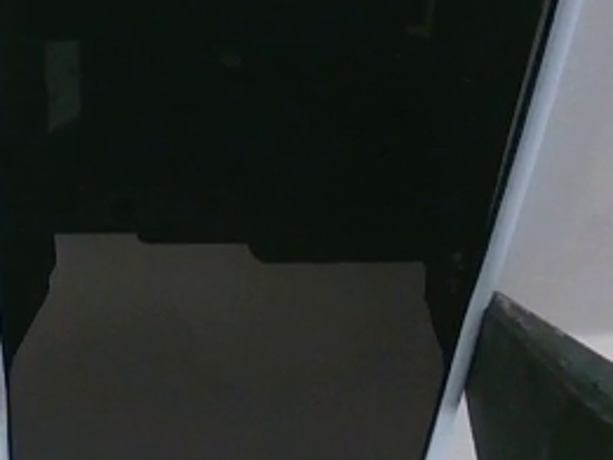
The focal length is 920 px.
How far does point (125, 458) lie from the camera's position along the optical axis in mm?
152

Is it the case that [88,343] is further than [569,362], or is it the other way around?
[88,343]

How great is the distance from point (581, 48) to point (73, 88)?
0.068 meters

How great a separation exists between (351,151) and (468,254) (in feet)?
0.081

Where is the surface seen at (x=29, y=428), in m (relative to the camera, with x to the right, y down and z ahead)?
(-0.045, 0.032, 0.146)

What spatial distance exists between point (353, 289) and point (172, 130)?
0.036 metres

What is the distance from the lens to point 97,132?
11.9 centimetres

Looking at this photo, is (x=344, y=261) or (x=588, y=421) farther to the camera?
(x=344, y=261)

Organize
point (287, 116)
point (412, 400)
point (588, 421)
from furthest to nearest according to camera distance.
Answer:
point (412, 400)
point (287, 116)
point (588, 421)

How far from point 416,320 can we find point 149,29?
0.194 ft

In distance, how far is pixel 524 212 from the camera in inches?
5.57

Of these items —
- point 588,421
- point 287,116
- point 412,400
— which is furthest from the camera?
point 412,400

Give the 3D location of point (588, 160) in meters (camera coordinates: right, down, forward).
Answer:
(0.041, -0.010, 0.137)

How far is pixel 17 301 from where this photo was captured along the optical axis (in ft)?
0.435

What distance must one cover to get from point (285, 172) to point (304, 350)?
31 mm

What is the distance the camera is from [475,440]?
0.140 m

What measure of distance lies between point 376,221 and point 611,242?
0.135 ft

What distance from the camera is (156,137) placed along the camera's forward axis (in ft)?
0.393

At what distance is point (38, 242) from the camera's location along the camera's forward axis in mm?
128

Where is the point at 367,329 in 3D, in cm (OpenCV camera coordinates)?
(0.9, 1.5, 13.9)

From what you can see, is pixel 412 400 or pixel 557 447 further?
pixel 412 400

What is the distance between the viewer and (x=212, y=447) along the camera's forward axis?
151mm

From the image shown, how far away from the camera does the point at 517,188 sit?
0.131m
